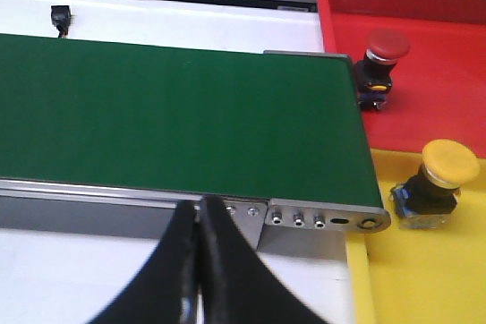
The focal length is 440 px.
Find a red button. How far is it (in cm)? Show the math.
Pixel: (387, 43)
Edge pixels: (368, 44), (409, 44)
Size in the image = 409 - 368 = 41 px
Actual size ≈ 3.5 cm
Depth = focal length * actual size / size in the image = 440 * 3.5 / 41 = 37.6 cm
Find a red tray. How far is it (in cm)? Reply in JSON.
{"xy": [437, 98], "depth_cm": 45.6}
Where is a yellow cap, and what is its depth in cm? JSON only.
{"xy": [451, 164], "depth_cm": 30.8}
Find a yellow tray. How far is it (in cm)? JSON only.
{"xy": [419, 279], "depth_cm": 32.8}
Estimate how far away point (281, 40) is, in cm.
51.6
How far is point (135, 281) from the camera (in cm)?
7.6
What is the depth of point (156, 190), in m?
0.30
